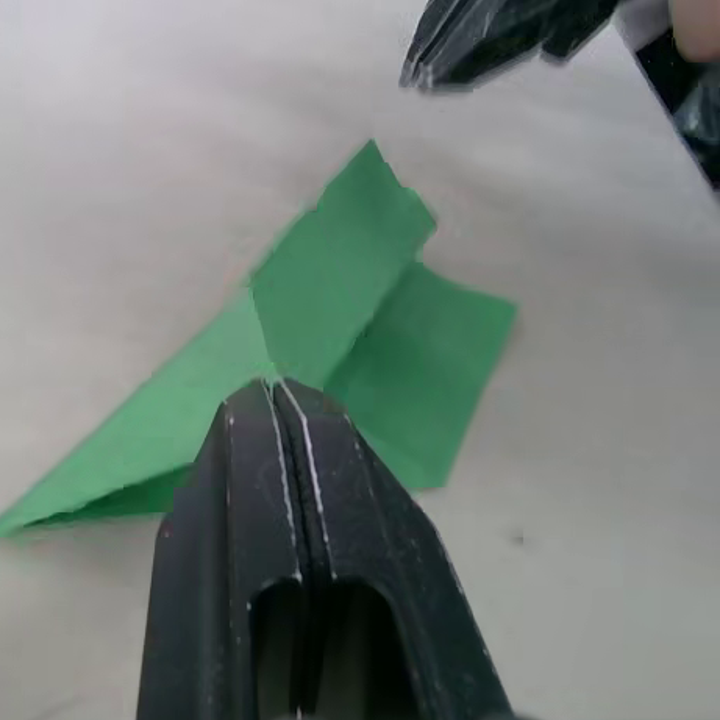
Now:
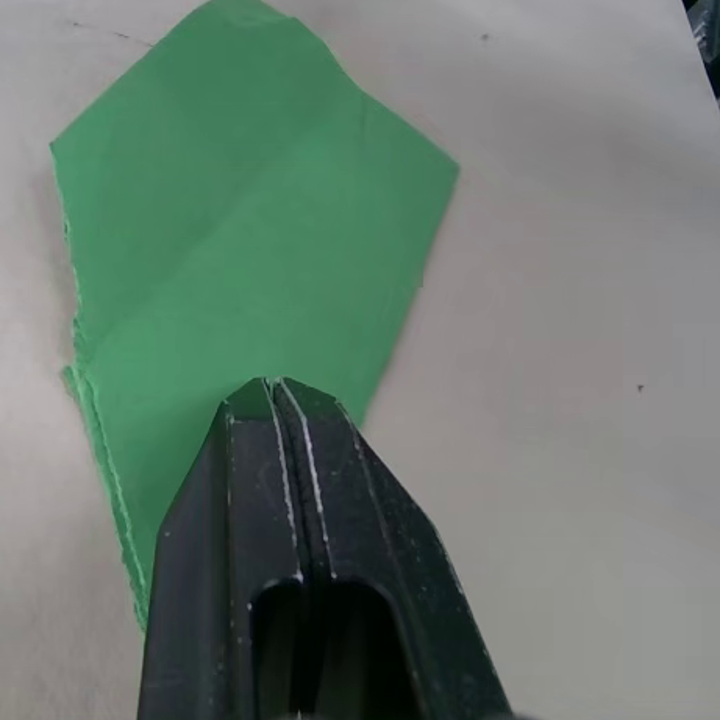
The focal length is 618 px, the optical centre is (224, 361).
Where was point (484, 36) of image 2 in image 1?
[522, 191]
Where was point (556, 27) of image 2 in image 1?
[575, 174]
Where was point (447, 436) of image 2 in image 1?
[572, 508]
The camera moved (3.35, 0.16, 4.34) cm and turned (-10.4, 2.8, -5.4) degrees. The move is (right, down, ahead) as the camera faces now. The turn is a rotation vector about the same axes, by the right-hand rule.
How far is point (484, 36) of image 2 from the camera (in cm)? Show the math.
Match in image 1: (522, 191)
Lens distortion: small
Without the rotation = (522, 191) rotated by (10.4, -2.8, 5.4) degrees = (524, 98)
Shift in y = 98 − 36 = 62 px
Pixels from centre = 98 − 361 = -263 px
Depth = (focal length × move down − pixels from centre × move ahead) ÷ shift = (618 × 0.16 − (-263) × 4.34) ÷ 62 = (98.88 − (-1141.42)) ÷ 62 = 1240.3 ÷ 62 = 20.0 cm
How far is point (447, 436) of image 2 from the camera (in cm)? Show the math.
Match in image 1: (572, 508)
Lens distortion: small
Without the rotation = (572, 508) rotated by (10.4, -2.8, 5.4) degrees = (514, 420)
Shift in x = 514 − 447 = 67 px
Pixels from centre = 514 − 224 = 290 px
Depth = (focal length × move right − pixels from centre × move ahead) ÷ shift = (618 × 3.35 − 290 × 4.34) ÷ 67 = (2070.3 − 1258.6) ÷ 67 = 811.7 ÷ 67 = 12.1 cm
